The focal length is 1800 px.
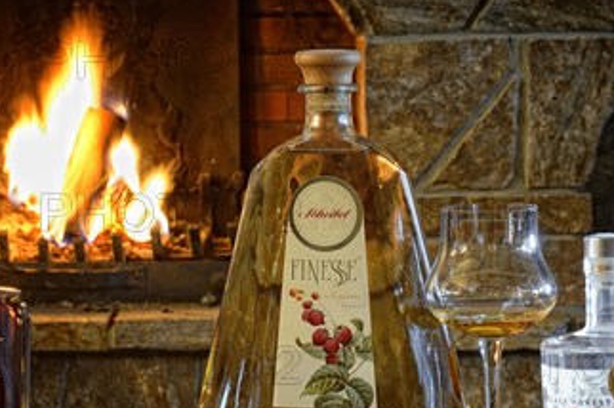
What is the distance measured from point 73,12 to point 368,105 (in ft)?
1.94

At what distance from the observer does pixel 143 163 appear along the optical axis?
3.19m

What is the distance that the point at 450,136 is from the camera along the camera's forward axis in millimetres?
2909

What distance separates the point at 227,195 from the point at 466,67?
52cm

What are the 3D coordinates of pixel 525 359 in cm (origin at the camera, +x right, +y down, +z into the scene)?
(35, 25, 289)

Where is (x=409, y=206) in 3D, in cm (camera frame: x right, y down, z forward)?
(8, 0, 146)

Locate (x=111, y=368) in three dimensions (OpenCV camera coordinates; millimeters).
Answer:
(-315, 266, 2892)

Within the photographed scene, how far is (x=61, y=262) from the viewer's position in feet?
9.99

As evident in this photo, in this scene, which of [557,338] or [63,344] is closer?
[557,338]

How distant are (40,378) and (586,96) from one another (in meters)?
0.99

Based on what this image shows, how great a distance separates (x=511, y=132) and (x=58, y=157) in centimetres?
80

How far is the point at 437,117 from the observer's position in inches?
115

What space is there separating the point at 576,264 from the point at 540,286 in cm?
166

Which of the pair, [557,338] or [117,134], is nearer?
[557,338]

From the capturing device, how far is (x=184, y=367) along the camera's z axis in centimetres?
290

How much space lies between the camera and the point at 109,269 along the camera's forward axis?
304 cm

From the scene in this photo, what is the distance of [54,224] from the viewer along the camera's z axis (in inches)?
123

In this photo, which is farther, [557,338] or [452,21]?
[452,21]

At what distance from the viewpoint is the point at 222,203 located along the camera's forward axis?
317 cm

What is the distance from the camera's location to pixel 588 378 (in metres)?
1.20

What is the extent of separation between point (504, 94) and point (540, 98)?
6 cm
